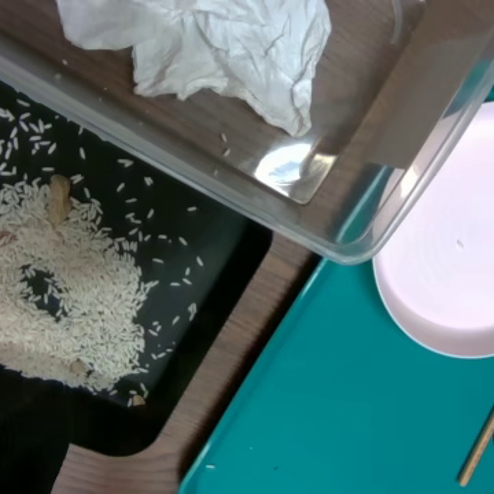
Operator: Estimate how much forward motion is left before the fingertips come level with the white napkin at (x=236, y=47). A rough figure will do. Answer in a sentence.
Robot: The fingertips would draw even with the white napkin at (x=236, y=47) after a forward move of 22 centimetres.
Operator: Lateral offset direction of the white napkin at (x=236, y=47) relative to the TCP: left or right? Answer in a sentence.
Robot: With respect to the fingers, the white napkin at (x=236, y=47) is located on the left.
